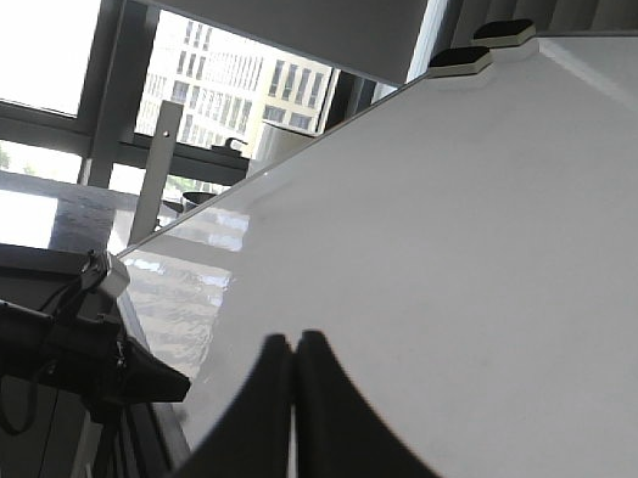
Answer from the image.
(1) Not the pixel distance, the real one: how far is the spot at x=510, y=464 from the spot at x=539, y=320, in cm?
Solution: roughly 12 centimeters
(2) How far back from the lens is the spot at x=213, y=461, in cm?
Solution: roughly 7 centimeters
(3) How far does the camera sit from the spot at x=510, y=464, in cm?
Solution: roughly 42 centimeters
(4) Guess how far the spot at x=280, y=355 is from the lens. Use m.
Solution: roughly 0.10 meters
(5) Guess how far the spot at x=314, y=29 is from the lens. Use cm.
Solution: roughly 151 centimeters
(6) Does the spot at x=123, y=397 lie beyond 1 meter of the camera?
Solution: no
